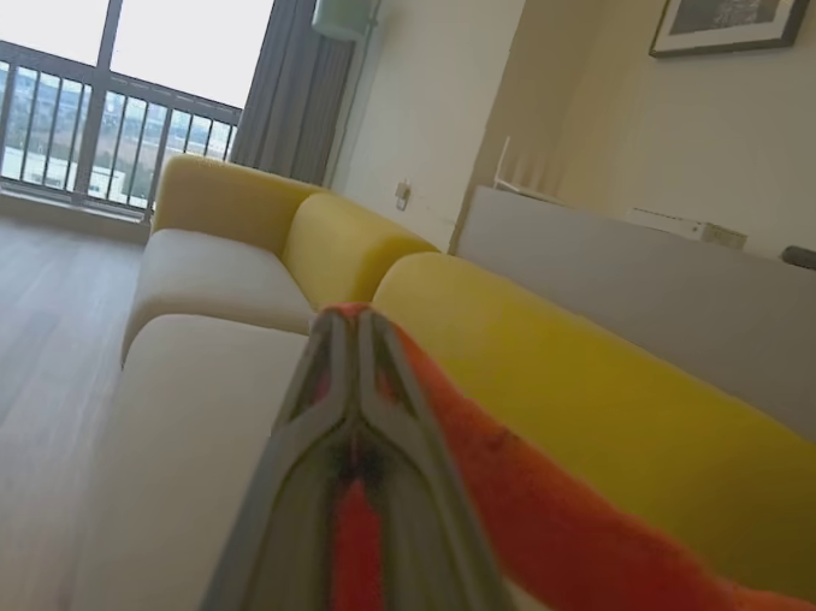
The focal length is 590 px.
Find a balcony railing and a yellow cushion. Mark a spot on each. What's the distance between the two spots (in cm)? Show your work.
Balcony railing: pixel (7, 113), depth ≈ 309.7 cm
Yellow cushion: pixel (676, 450), depth ≈ 70.7 cm
Offset in the image plane ≈ 238.4 cm
Depth offset = 309.7 − 70.7 = 239.0 cm
Total distance = √(offset in the image plane² + depth offset²) = √(238.4² + 239.0²) = 337.6 cm
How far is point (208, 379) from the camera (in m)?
1.145
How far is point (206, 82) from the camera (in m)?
3.354
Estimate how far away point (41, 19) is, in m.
3.081
